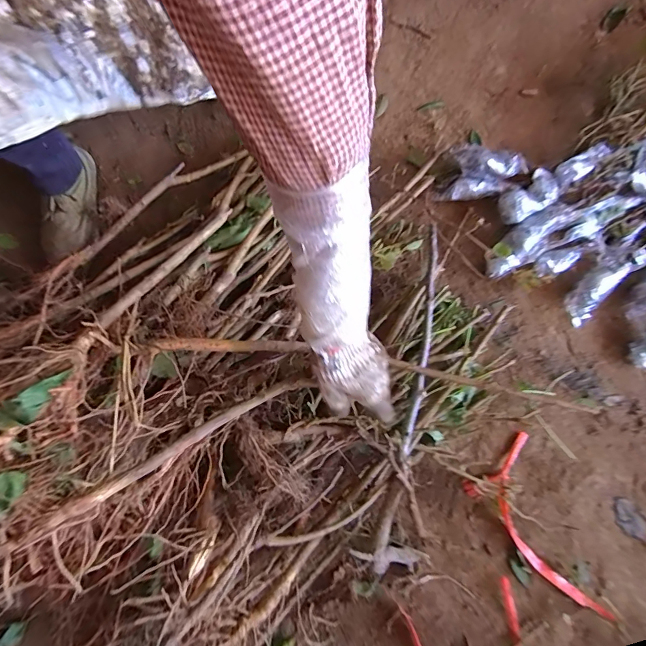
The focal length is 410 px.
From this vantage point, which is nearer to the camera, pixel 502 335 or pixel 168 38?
pixel 168 38

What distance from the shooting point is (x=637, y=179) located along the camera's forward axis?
0.685 metres

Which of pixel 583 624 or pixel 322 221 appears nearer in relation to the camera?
pixel 322 221

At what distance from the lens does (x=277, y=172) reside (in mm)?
253

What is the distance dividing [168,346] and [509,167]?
0.597 meters

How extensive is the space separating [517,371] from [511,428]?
9.0 cm

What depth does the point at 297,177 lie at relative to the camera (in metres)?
0.254

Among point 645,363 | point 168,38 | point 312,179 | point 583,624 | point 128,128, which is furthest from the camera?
point 128,128

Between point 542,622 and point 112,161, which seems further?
point 112,161

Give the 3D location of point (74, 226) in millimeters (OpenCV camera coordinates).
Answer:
(-400, -156, 663)

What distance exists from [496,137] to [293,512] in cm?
71.5

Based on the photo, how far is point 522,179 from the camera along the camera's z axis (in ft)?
2.272

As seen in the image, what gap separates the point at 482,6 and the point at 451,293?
2.011 feet

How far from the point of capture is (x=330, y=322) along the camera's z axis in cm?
36.1

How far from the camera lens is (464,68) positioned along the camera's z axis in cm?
80.9

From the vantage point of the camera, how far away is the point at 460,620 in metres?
0.596

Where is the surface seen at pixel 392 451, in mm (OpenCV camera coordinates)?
(91, 170, 543)

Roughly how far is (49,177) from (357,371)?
551mm

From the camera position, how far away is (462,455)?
63.7 cm

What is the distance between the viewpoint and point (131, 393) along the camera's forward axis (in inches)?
18.84

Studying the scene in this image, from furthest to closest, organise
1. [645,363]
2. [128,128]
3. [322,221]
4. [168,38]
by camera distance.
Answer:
[128,128] > [645,363] > [168,38] > [322,221]

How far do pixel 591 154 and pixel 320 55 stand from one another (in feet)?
2.192

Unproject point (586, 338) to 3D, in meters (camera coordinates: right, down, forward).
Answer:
(0.433, 0.026, 0.677)
